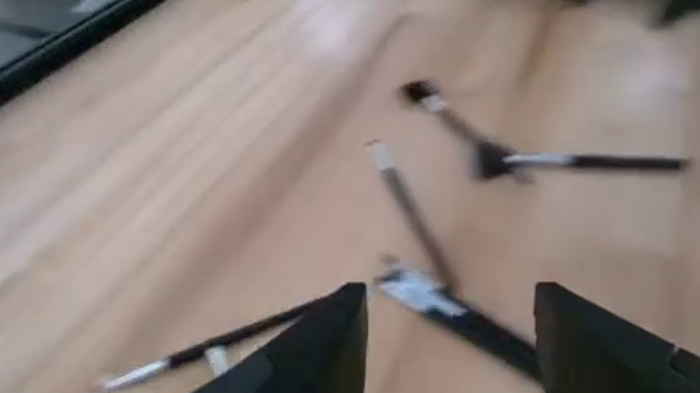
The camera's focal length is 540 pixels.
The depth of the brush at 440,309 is 28.6 cm.
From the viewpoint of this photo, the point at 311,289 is 30.9 cm away.
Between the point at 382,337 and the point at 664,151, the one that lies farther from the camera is the point at 664,151.
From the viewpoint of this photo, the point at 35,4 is 264.4 cm away.
